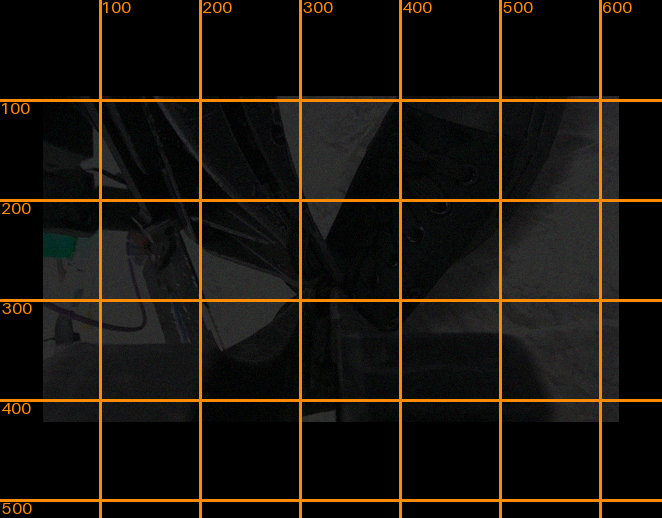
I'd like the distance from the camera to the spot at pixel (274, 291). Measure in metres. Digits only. 0.275
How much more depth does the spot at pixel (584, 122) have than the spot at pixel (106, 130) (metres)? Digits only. 0.024
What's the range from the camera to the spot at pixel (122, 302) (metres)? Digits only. 0.546
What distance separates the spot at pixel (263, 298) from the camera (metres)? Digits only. 0.286
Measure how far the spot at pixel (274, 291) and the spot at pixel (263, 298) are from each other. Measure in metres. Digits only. 0.018
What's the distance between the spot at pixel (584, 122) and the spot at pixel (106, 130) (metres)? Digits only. 0.209
